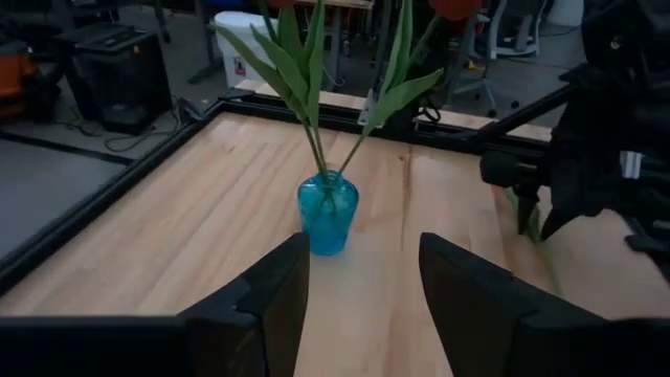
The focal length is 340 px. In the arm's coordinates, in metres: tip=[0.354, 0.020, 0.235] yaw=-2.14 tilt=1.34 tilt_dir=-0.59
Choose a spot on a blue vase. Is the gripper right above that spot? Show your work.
Blue vase: pixel (327, 213)
Where the gripper would land: below the picture
Offset right in the picture ≈ -0.008 m
Offset up in the picture ≈ 0.219 m
Picture right, in the arm's axes = (cos(yaw), sin(yaw)) = (cos(-2.14), sin(-2.14)) = (-0.539, -0.842)
Picture up, in the arm's axes = (-sin(yaw), cos(yaw)) = (0.842, -0.539)
Move = offset right · picture right + offset up · picture up = -0.008 · (-0.539, -0.842) + 0.219 · (0.842, -0.539) = (0.189, -0.111) m
Goal = tip + move = (0.354, 0.020) + (0.189, -0.111) = (0.543, -0.091) m
Distance to move = √(0.189² + (-0.111)²) = 0.219 m
Lined up (within 0.02 m)? 0.219 ≥ 0.02, so no
